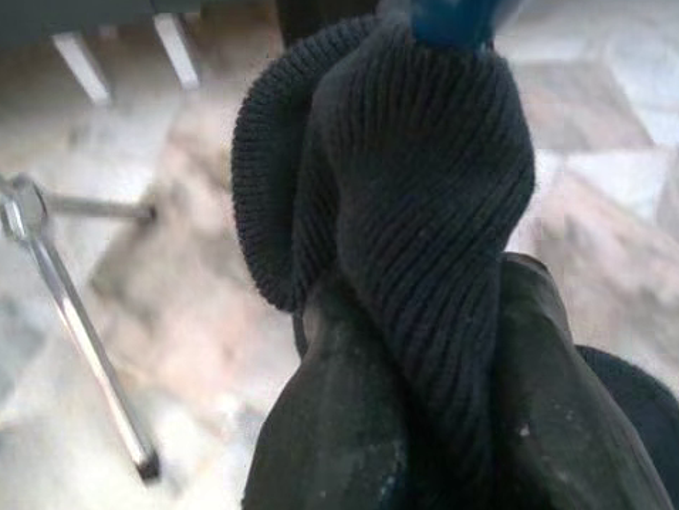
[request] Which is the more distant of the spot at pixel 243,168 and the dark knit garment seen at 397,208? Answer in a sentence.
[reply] The spot at pixel 243,168 lies farther out.
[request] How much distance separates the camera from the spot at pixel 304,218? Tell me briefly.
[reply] Roughly 87 mm.
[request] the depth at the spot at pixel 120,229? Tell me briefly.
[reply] About 985 mm from the camera.
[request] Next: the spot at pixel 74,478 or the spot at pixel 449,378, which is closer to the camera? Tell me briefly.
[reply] The spot at pixel 449,378.
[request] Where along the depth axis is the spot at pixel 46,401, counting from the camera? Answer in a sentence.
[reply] Its depth is about 830 mm.
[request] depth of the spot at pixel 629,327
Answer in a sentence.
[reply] The depth is 747 mm.
